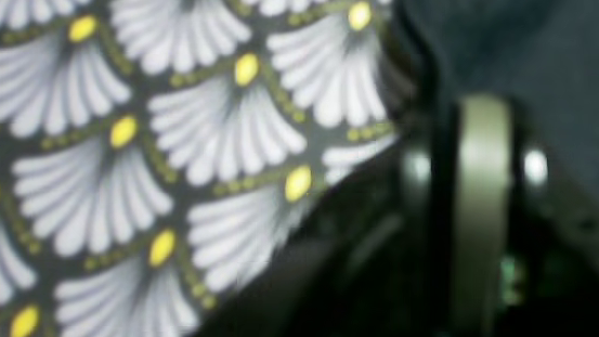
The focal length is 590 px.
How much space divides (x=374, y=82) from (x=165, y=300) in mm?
60

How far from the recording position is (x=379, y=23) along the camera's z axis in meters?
0.13

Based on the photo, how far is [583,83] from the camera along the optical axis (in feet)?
0.37

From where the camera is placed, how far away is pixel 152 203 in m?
0.13

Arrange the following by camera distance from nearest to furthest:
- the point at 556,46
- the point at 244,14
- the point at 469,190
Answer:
the point at 469,190 < the point at 556,46 < the point at 244,14

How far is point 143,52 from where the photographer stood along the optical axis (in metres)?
0.14

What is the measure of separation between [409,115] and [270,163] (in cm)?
3.0

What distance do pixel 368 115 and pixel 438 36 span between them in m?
0.02

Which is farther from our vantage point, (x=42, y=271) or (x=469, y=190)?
(x=42, y=271)

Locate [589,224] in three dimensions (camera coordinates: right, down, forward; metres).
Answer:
(0.042, 0.008, 0.079)

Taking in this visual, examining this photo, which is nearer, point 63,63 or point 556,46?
point 556,46

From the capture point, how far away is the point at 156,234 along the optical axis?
0.13m

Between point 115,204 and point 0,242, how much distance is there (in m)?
0.02

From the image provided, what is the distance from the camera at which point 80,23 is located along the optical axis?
0.15 m

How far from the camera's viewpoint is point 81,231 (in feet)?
0.43

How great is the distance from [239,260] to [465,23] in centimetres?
6.5

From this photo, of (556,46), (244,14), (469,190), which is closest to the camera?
(469,190)

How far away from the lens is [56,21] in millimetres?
149

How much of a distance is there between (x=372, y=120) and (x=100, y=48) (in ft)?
0.20

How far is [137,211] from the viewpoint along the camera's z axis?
0.425 feet

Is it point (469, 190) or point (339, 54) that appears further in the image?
point (339, 54)

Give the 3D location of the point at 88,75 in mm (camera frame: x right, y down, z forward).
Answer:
(-43, -20, 143)

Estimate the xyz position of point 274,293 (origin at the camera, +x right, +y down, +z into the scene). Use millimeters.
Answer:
(-2, 15, 74)
